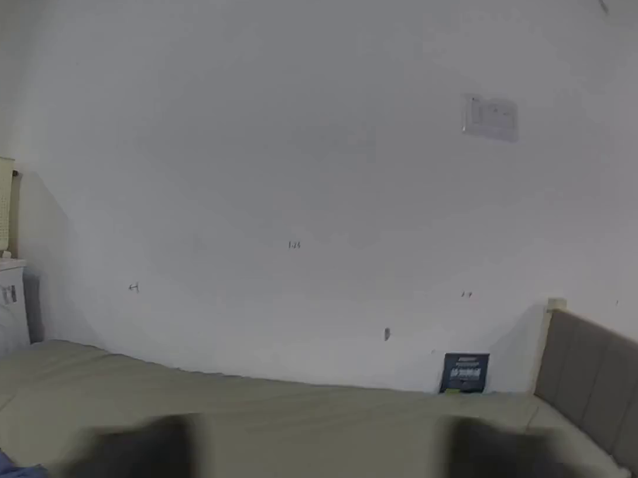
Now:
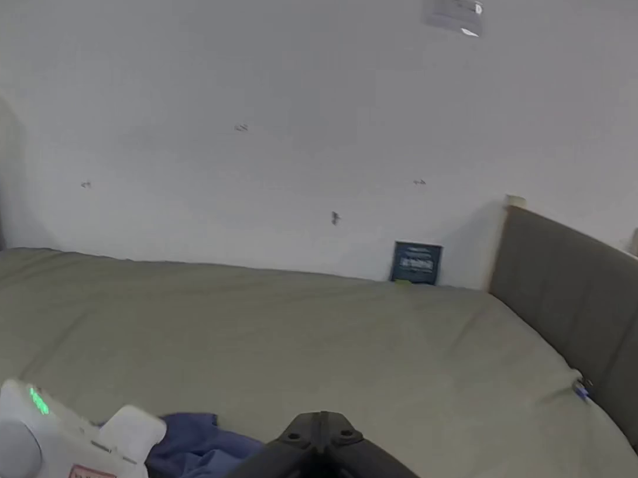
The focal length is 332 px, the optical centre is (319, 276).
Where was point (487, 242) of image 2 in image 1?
[531, 344]
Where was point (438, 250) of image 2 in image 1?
[485, 357]
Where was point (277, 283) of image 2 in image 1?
[335, 402]
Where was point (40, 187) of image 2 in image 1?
[84, 283]
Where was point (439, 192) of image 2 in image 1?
[485, 302]
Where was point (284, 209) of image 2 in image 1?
[337, 326]
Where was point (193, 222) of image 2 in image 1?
[245, 336]
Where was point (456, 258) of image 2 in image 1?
[502, 364]
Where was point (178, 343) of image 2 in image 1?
[250, 473]
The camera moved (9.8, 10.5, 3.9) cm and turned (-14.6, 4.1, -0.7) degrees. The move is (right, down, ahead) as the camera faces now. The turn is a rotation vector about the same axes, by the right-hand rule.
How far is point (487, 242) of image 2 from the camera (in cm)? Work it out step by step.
Match in image 1: (531, 344)
Lens distortion: too large to triangulate
Depth by eye ≈ 113.5 cm
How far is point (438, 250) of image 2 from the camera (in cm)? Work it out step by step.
Match in image 1: (485, 357)
Lens distortion: too large to triangulate
Depth by eye ≈ 114.9 cm
